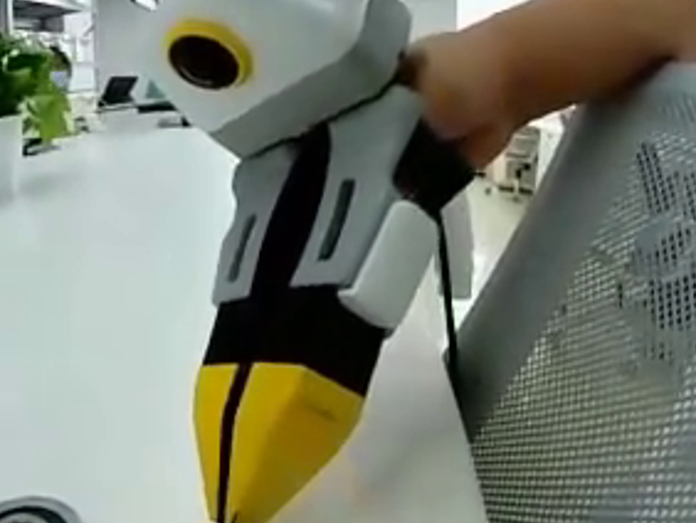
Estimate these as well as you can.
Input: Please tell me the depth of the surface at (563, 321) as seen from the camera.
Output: 8.9 inches
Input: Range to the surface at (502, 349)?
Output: 10.1 inches
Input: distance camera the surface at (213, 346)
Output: 6.3 inches
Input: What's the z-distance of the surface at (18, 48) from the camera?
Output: 25.2 inches
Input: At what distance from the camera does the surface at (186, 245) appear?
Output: 17.6 inches
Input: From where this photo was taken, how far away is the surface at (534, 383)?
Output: 8.8 inches
